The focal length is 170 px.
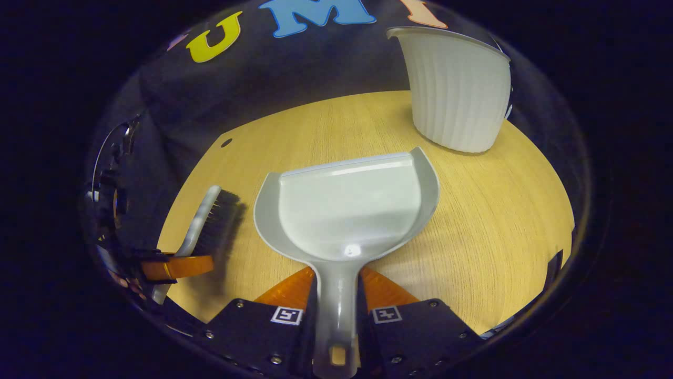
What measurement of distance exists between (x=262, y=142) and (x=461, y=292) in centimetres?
51.5

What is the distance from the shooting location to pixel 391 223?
166 mm

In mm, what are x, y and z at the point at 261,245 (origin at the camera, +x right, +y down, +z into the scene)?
(-107, 81, 206)

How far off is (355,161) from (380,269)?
14.3 centimetres

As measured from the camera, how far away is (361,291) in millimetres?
96

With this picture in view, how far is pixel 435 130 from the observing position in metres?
0.229

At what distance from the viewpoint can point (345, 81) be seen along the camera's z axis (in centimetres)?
44.8

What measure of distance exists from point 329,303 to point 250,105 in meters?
0.716

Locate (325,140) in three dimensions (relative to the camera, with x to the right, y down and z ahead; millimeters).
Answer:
(-25, -121, 324)

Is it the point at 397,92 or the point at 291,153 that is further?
the point at 397,92

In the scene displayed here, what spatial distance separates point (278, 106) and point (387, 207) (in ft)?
1.926

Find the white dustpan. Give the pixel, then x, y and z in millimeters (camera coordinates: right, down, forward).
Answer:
(347, 210), at (11, 22, 187)

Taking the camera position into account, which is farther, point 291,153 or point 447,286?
point 291,153

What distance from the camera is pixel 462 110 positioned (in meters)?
0.163

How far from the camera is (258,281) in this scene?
17.3 cm

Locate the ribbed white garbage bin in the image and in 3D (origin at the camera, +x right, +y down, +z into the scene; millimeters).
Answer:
(455, 92), at (163, -159, 148)

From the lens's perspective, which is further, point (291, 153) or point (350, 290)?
point (291, 153)

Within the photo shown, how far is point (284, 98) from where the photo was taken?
1.630ft

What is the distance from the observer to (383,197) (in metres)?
0.183

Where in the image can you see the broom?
(207, 223)
